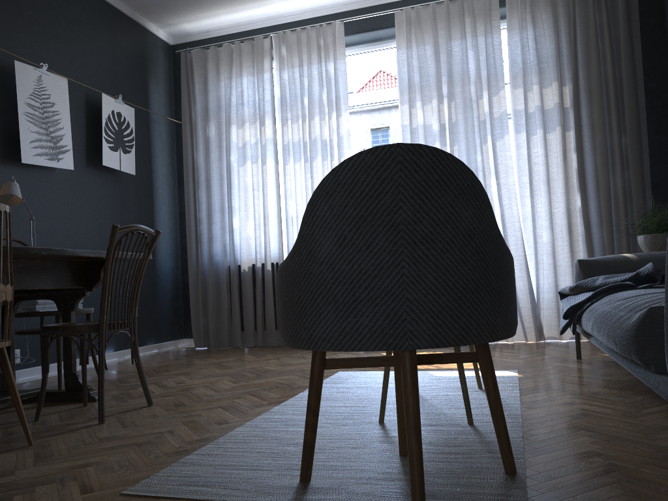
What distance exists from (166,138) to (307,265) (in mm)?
4532

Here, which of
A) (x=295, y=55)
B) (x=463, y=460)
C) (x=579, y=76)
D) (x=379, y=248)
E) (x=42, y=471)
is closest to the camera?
(x=379, y=248)

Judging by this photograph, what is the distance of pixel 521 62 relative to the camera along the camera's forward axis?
14.9 feet

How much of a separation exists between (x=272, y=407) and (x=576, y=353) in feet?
6.32

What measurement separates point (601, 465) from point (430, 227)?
2.67ft

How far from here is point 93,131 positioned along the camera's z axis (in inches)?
178

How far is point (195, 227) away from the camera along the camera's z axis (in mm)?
5337

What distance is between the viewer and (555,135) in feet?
14.5

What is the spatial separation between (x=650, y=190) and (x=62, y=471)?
13.8 ft

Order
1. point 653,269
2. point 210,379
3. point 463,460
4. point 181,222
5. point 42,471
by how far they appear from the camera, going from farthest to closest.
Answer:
1. point 181,222
2. point 210,379
3. point 653,269
4. point 42,471
5. point 463,460

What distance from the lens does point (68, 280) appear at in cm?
278

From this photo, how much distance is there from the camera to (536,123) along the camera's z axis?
4.49 meters

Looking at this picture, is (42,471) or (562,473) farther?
(42,471)

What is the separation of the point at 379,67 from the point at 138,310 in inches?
120

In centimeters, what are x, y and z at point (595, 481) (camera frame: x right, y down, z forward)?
(63, 54, 140)

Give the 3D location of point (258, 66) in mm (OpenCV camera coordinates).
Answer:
(-679, -1723, 5166)

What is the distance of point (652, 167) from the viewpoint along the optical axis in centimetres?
440

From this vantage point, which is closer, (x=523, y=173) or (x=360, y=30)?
(x=523, y=173)

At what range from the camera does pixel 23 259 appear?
2.52 m

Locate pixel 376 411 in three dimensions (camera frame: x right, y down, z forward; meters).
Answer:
(0.17, 0.60, 2.29)

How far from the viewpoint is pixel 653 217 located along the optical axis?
3633 mm

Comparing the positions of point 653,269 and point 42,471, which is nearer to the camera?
point 42,471

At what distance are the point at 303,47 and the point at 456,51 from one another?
4.35 feet
